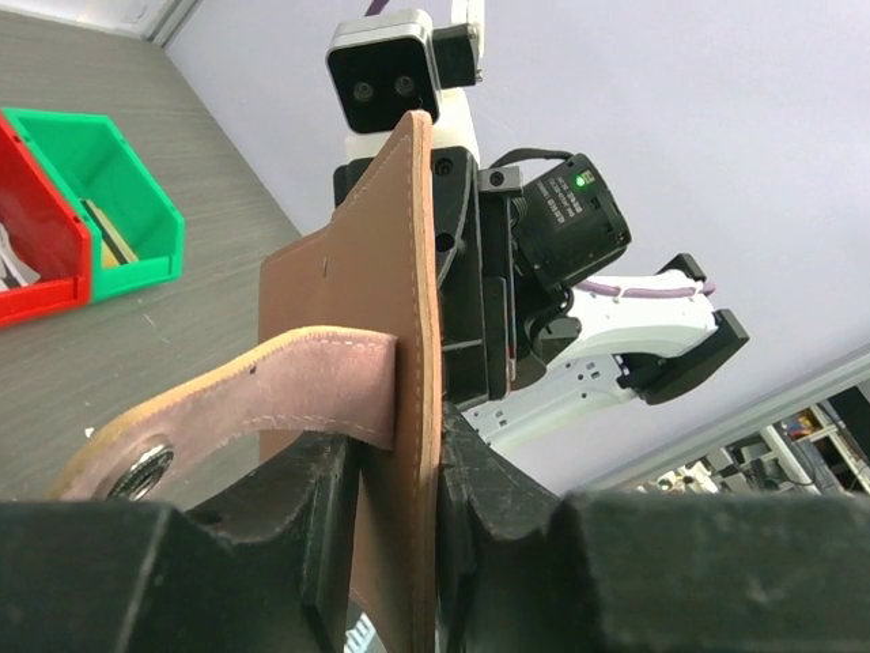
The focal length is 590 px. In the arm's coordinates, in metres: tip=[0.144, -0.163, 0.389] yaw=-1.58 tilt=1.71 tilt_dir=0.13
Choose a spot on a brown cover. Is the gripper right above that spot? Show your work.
Brown cover: at (351, 278)
Spot straight below the gripper: below the image
Error right in the image ≈ -0.026 m
Error up in the image ≈ 0.016 m
Image right, in the arm's axes = (cos(yaw), sin(yaw)) = (cos(-1.58), sin(-1.58)) = (-0.009, -1.000)
Image up, in the arm's axes = (-sin(yaw), cos(yaw)) = (1.000, -0.009)
Move = error right × image right + error up × image up = -0.026 × (-0.009, -1.000) + 0.016 × (1.000, -0.009) = (0.016, 0.026) m
Target = tip + move = (0.144, -0.163) + (0.016, 0.026) = (0.160, -0.137) m
Length of the move = √(0.016² + 0.026²) = 0.031 m
Lined up (within 0.02 m)? 0.031 ≥ 0.02, so no
